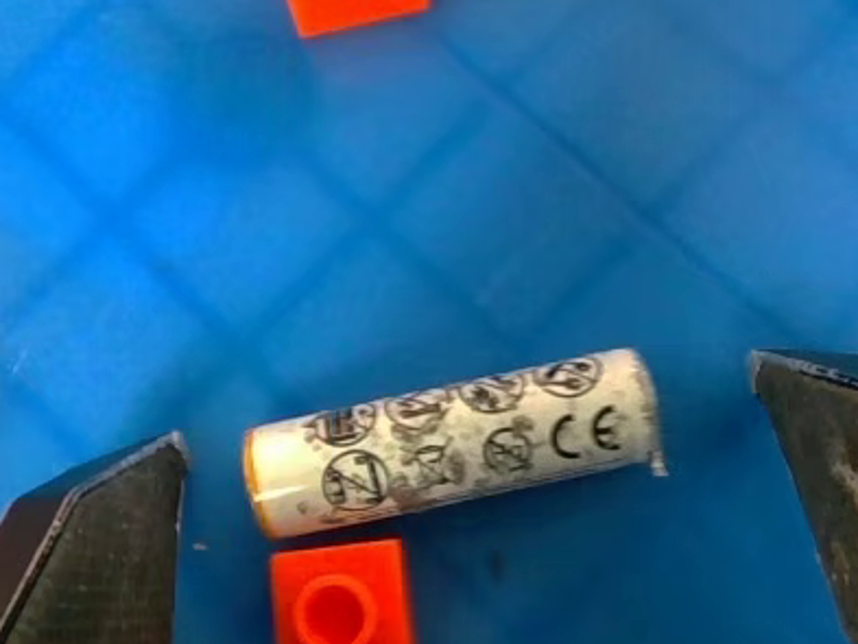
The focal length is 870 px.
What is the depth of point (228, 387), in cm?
11.7
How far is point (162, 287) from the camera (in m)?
0.12
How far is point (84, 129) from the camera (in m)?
0.12
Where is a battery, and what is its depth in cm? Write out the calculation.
Location: (455, 442)
Edges: (245, 479), (656, 407)
Size in pixels = sqrt((656 - 245)^2 + (479 - 407)^2) = 417 px
Real size ≈ 4.9 cm
Distance = focal length * real size / size in pixels = 870 * 4.9 / 417 = 10.2 cm
